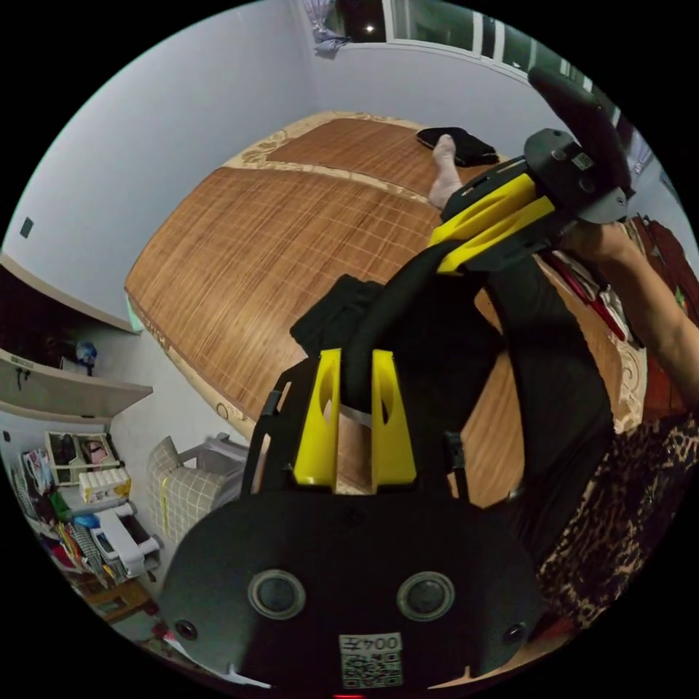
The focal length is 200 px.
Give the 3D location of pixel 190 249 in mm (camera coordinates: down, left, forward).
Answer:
(-462, 699, 654)

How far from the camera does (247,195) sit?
692mm

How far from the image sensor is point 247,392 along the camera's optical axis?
0.511m

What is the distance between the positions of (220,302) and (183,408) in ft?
3.649

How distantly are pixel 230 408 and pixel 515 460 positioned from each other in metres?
0.837

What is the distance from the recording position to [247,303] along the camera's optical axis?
0.568 meters

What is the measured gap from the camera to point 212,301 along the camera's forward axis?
1.907 feet

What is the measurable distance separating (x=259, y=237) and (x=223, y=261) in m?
0.160

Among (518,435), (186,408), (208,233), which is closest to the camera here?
(518,435)

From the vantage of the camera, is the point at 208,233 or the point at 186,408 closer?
the point at 208,233

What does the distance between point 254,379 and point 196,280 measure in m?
0.480

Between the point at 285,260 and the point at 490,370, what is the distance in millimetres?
690

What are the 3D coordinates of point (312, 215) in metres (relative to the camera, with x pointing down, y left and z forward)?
(-0.502, 0.141, 0.626)

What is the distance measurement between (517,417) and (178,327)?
113.3 centimetres

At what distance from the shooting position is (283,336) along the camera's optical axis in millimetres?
540

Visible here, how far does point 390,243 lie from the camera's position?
582mm

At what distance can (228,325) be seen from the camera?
1.827 ft

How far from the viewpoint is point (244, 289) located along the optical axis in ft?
1.906

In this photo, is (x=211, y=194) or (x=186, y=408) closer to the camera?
(x=211, y=194)

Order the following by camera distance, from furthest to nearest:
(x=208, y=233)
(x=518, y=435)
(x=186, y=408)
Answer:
(x=186, y=408) > (x=208, y=233) > (x=518, y=435)

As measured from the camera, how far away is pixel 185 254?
0.650 m

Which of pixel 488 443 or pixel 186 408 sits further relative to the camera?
pixel 186 408

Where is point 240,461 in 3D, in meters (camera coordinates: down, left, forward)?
(0.548, 0.574, 0.889)
